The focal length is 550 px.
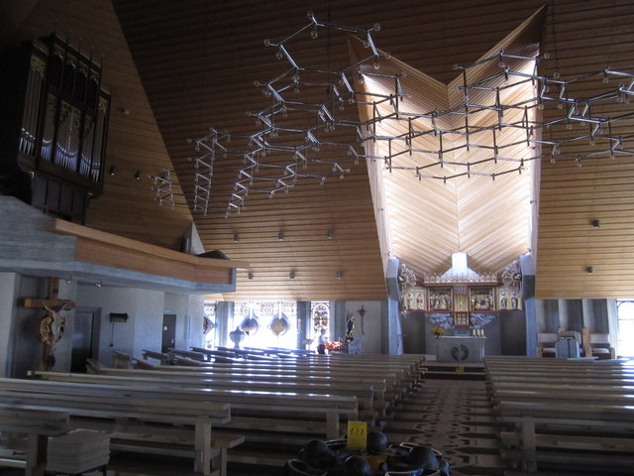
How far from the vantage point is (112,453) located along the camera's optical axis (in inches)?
165

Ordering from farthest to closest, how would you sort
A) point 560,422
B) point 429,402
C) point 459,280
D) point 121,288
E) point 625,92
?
point 459,280, point 121,288, point 429,402, point 625,92, point 560,422

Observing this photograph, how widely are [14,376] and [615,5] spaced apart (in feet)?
36.0

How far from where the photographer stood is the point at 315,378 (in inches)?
217

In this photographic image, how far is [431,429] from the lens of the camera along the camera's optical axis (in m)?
5.89

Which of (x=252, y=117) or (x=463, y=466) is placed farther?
(x=252, y=117)

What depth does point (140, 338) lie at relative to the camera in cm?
1245

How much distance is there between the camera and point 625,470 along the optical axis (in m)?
4.02

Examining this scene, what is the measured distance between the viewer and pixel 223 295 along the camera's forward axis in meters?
16.5

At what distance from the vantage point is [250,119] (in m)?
11.1

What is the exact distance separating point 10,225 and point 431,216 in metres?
10.00

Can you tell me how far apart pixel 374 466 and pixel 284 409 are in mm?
1396

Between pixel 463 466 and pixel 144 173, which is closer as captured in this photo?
pixel 463 466

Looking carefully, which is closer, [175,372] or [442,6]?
[175,372]

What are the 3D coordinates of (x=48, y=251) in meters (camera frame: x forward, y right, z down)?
(7.68, -3.75, 0.19)

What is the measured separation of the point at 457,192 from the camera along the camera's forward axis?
1407 cm

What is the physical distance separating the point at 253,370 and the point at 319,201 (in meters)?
6.24

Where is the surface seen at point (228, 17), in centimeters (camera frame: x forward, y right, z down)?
(967, -156, -387)

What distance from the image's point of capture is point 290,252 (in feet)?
45.7

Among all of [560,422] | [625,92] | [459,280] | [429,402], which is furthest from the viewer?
[459,280]

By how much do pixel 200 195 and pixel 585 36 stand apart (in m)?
8.34

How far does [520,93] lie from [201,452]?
394 inches

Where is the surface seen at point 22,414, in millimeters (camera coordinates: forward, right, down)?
(3562, -1904, 1136)
